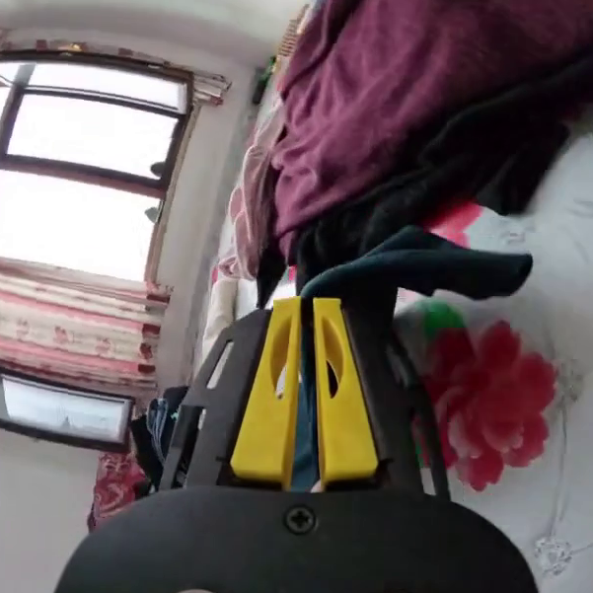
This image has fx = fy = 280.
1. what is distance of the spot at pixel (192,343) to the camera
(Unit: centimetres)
206.8 cm
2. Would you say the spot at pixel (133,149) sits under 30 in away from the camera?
no
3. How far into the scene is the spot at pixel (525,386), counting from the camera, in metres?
0.174 m
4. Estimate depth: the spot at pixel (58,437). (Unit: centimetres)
158.8 cm
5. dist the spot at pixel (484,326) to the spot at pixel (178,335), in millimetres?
2283 mm
